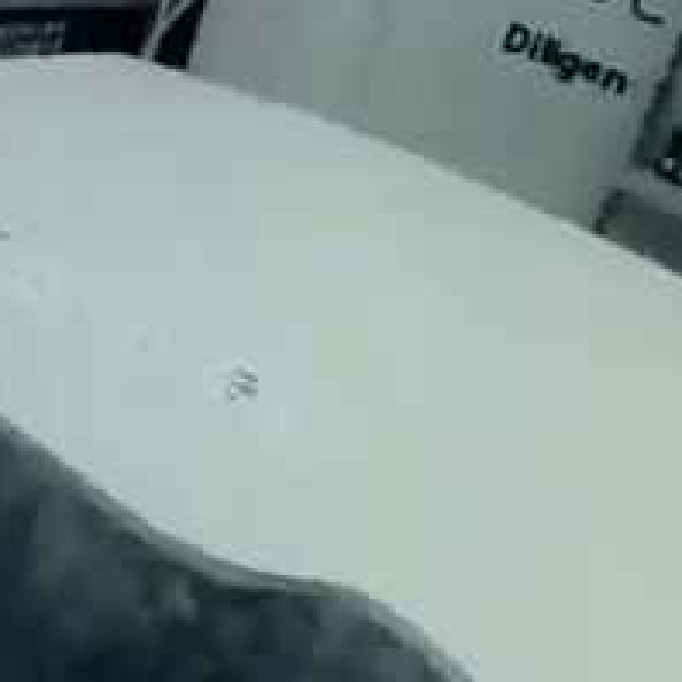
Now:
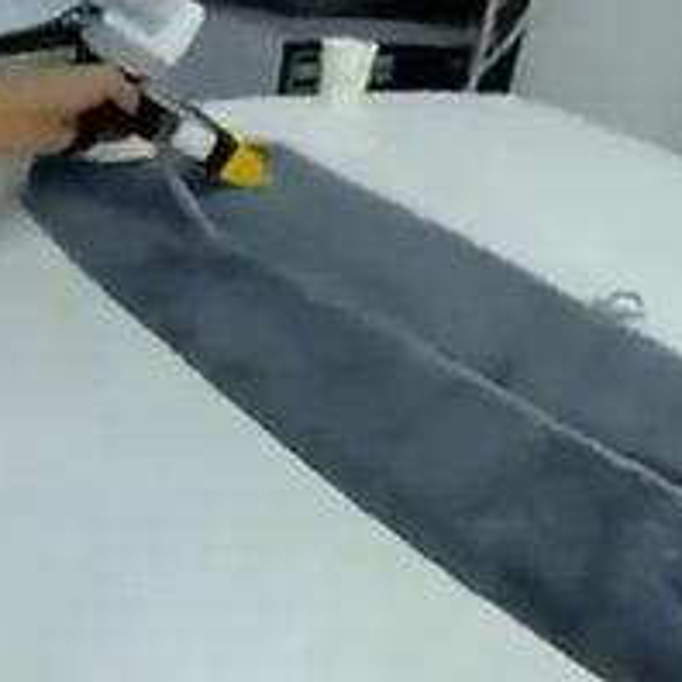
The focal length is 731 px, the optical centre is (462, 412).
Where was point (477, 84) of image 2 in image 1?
[155, 46]
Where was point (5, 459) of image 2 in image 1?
out of view
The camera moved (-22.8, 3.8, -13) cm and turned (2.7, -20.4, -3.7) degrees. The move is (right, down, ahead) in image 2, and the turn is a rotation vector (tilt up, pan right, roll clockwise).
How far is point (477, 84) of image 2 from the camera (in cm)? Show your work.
In image 1: (155, 46)
Lens distortion: too large to triangulate
Depth ~ 276.1 cm
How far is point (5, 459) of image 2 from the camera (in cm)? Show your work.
In image 1: out of view, so can't triangulate
Depth ~ 24.4 cm
